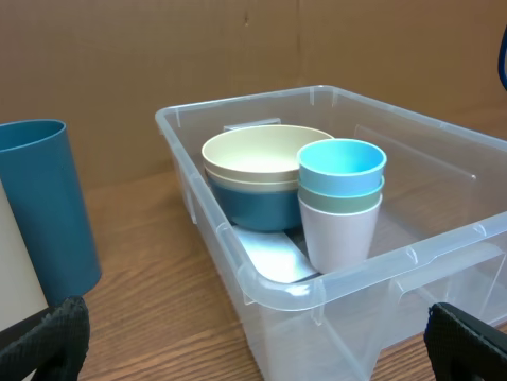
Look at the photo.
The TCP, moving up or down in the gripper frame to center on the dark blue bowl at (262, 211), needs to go 11.6 cm down.
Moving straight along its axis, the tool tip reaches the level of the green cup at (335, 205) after 18.7 cm.
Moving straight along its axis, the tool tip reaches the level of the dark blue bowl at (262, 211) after 26.4 cm.
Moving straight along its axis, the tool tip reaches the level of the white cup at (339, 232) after 18.8 cm.
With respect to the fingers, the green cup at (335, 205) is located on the right.
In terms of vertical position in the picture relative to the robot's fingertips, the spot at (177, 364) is further down.
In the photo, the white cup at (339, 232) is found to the right of the gripper.
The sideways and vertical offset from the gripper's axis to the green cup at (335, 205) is 6.4 cm right and 6.6 cm down.
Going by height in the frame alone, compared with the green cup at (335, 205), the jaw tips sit lower.
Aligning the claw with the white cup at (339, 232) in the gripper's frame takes 7.1 cm right and 9.5 cm down.
